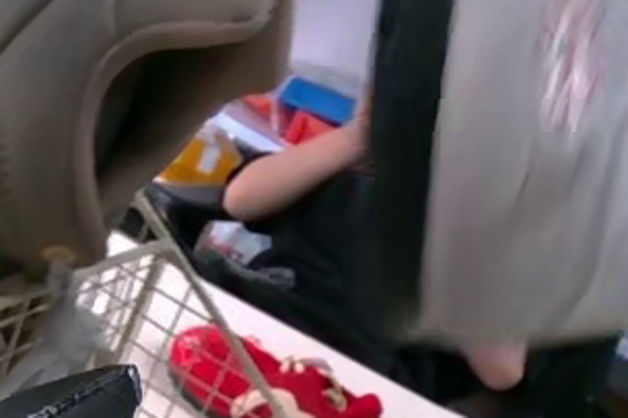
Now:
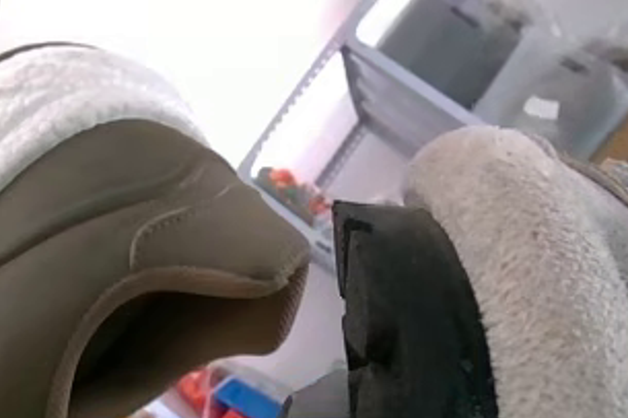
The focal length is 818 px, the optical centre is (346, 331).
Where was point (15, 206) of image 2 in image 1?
out of view
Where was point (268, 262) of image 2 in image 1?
[246, 1]
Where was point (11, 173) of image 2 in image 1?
out of view
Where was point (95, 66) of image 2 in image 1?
out of view
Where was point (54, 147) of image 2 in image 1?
out of view
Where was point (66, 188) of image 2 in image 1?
out of view
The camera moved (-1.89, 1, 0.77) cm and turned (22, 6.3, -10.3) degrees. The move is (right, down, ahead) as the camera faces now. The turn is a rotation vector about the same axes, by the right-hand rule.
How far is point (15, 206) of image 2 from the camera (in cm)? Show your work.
Match in image 1: out of view, so can't triangulate
Depth ≈ 19.5 cm
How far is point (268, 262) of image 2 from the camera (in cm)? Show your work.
Match in image 1: (246, 1)
Lens distortion: small
Without the rotation = (246, 1) rotated by (-22, -6.3, 10.3) degrees = (194, 308)
Disparity in x = 194 − 268 = -74 px
Pixels from centre = 194 − 346 = -152 px
Depth = (focal length × move right − pixels from centre × move ahead) ÷ disparity = (818 × (-1.89) − (-152) × 0.77) ÷ (-74) = (-1546.02 − (-117.04)) ÷ (-74) = -1428.98 ÷ (-74) = 19.3 cm
